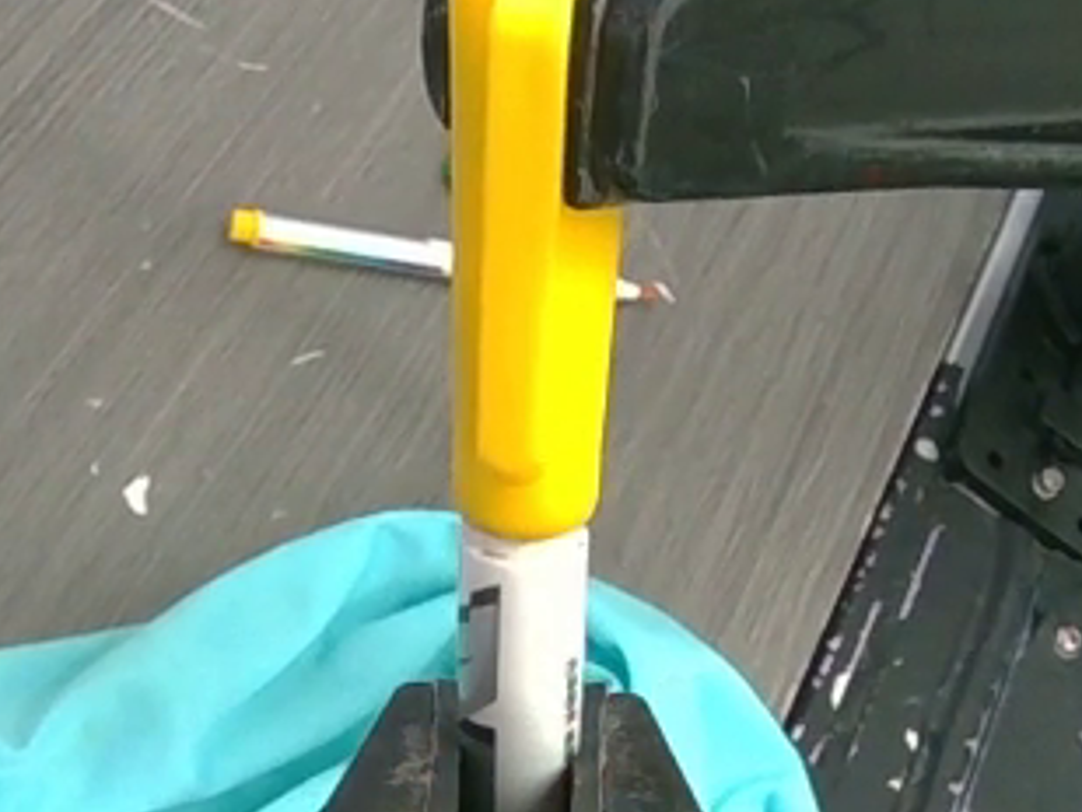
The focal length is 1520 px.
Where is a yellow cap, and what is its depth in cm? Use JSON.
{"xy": [530, 243], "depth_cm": 9.6}
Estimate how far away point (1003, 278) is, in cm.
55.0
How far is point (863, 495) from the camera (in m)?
0.492
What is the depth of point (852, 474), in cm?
49.3
